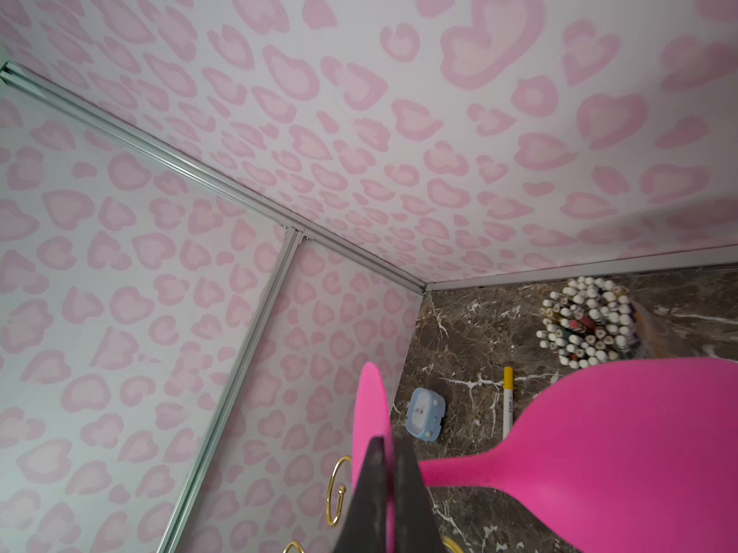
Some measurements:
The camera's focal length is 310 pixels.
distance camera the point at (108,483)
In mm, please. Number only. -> 630
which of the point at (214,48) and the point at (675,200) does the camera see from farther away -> point at (214,48)
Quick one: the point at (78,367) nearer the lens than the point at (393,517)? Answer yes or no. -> No.
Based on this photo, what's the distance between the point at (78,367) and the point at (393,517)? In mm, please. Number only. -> 799
